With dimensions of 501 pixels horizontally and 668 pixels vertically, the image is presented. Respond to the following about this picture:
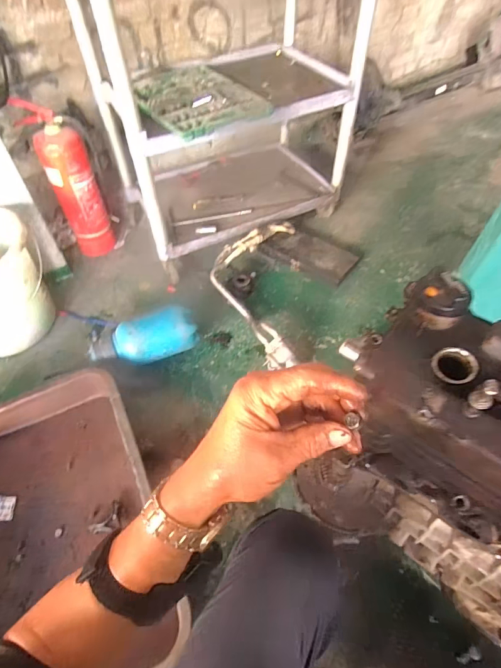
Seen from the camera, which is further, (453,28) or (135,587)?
(453,28)

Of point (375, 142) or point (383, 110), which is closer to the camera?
point (383, 110)

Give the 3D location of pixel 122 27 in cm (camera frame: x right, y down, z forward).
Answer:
(-36.9, -88.1, 108.2)

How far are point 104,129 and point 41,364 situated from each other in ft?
2.524

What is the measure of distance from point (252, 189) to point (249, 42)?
52.2cm

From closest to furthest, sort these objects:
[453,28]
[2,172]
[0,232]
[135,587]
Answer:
[135,587], [2,172], [0,232], [453,28]

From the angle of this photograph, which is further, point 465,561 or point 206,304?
point 206,304

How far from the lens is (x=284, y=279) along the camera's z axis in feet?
4.060

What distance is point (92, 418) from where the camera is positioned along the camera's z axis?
914 mm

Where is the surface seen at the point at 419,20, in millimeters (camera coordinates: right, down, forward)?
(755, -1400, 1678)

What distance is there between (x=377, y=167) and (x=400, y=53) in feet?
1.827

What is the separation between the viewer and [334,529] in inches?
29.63

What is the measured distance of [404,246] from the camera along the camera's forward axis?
128.7cm

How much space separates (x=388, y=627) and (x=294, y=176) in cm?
129.8

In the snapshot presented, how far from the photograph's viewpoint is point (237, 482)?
0.786 ft

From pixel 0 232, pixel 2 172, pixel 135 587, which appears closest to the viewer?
pixel 135 587

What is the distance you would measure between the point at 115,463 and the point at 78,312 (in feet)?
1.671

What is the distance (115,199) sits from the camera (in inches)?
53.00

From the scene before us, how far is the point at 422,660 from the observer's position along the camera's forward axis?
652mm

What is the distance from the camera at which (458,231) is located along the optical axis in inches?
51.34

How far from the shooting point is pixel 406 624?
0.684 m

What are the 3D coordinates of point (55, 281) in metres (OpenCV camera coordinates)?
(-0.628, -0.169, 1.211)

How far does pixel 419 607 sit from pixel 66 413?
85.8 cm
